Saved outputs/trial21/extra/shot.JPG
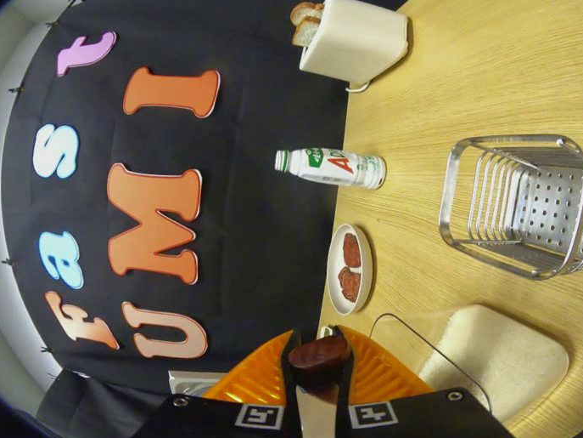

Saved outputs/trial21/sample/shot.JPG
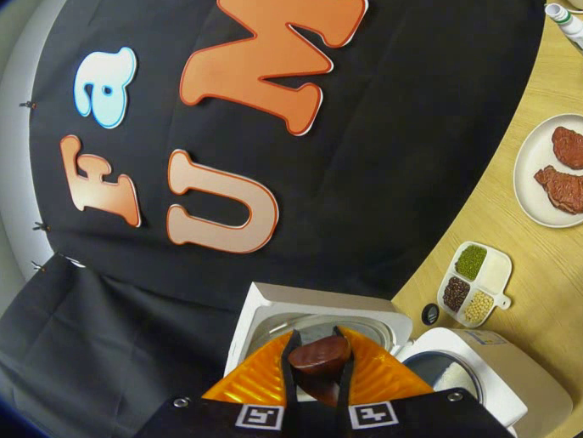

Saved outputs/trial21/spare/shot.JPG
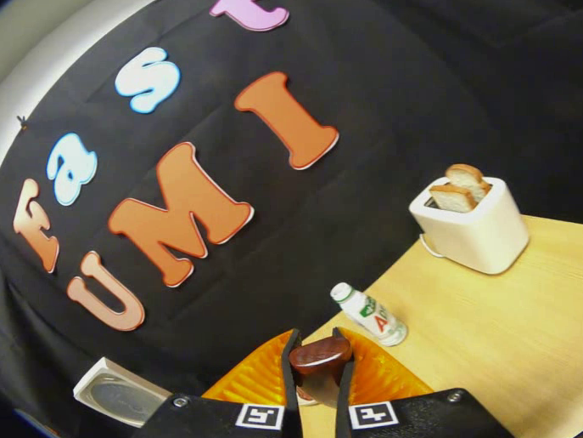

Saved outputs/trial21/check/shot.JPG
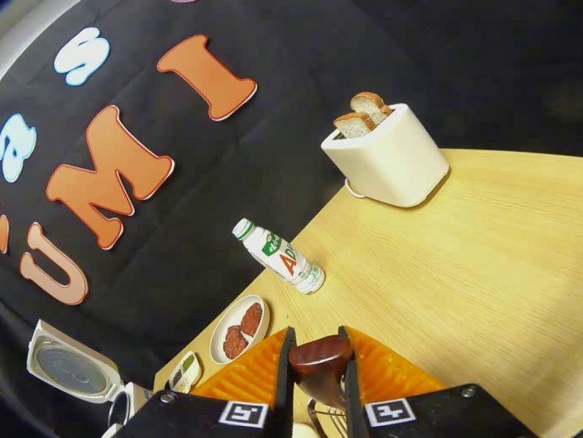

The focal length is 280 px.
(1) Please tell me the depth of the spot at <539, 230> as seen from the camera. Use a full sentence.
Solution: The range from the camera to the spot at <539, 230> is 19.8 cm.
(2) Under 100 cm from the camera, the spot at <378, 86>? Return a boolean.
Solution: True
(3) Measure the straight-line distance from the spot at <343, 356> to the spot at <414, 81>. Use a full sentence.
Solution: A string stretched from the spot at <343, 356> to the spot at <414, 81> would measure 94.7 cm.
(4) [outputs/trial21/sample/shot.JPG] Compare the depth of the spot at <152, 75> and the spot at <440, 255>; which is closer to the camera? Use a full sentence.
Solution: Of the spot at <152, 75> and the spot at <440, 255>, the lower depth value goes to the spot at <152, 75>.
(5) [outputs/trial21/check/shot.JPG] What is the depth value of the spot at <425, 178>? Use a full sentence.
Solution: The spot at <425, 178> lies at roughly 36.2 cm from the camera.
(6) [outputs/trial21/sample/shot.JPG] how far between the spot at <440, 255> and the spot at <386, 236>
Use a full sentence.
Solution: Taking depth into account, the spot at <440, 255> and the spot at <386, 236> are 16.3 cm apart.
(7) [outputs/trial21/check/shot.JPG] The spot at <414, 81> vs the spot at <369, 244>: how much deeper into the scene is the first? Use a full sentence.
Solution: The spot at <414, 81> sits deeper in the scene than the spot at <369, 244>, by 29.5 cm.
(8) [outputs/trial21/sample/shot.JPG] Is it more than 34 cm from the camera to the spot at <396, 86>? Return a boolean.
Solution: True
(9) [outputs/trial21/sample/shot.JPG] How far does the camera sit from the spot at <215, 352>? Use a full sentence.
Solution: Seen from the camera, the spot at <215, 352> lies at a depth of 72.8 cm.
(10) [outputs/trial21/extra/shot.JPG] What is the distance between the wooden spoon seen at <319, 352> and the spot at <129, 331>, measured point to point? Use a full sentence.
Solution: The Euclidean distance from the wooden spoon seen at <319, 352> to the spot at <129, 331> measures 101.7 cm.
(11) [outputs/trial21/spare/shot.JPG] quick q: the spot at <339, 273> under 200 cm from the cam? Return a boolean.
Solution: True
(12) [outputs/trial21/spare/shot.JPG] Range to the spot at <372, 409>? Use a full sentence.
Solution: The z-distance from the camera to the spot at <372, 409> is 6.3 cm.
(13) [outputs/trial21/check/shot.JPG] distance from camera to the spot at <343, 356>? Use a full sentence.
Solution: The range from the camera to the spot at <343, 356> is 9.9 cm.
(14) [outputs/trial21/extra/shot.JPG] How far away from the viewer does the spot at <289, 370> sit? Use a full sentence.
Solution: The z-distance from the camera to the spot at <289, 370> is 9.7 cm.
